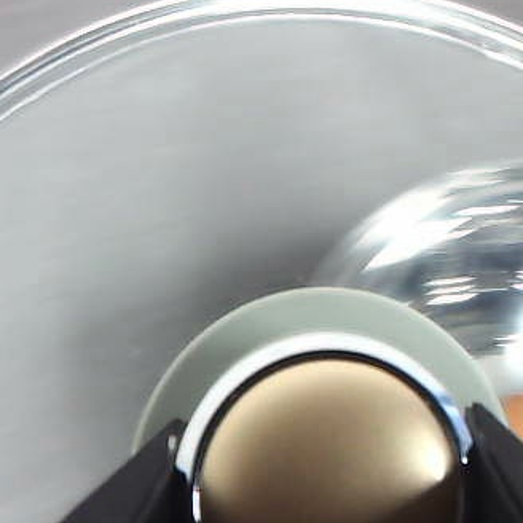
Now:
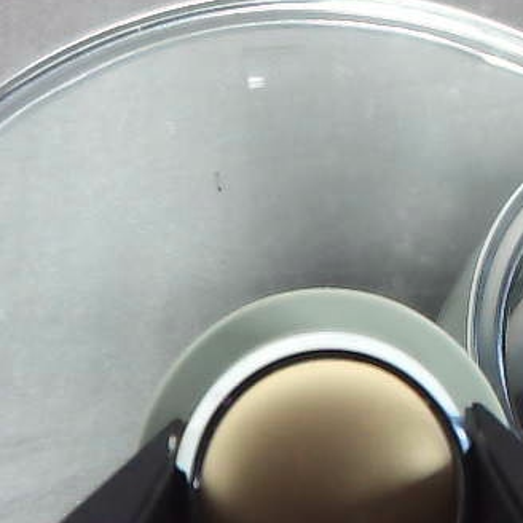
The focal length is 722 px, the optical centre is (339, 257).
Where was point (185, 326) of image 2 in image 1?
[22, 456]
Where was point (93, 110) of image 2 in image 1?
out of view
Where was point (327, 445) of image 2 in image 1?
moved
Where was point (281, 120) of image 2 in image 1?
[111, 212]
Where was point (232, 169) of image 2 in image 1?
[64, 273]
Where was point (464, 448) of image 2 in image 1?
on the gripper
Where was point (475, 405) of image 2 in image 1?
on the gripper
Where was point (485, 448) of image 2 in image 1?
on the gripper
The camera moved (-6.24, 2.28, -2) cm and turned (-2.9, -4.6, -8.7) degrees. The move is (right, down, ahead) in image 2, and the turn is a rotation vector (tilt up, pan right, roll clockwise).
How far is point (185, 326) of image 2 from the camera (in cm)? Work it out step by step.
Match in image 1: (22, 456)
Lens distortion: small
Corrected for the turn = (22, 456) rotated by (2.9, 4.6, 8.7) degrees = (69, 368)
Shift in x = 69 − 185 = -116 px
Pixels from centre = 69 − 339 = -270 px
Depth = (focal length × move right − pixels from centre × move ahead) ÷ shift = (722 × (-6.24) − (-270) × (-2)) ÷ (-116) = (-4505.28 − 540) ÷ (-116) = -5045.28 ÷ (-116) = 43.5 cm
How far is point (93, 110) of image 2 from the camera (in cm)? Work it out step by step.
Match in image 1: out of view, so can't triangulate
Depth ≈ 50.8 cm
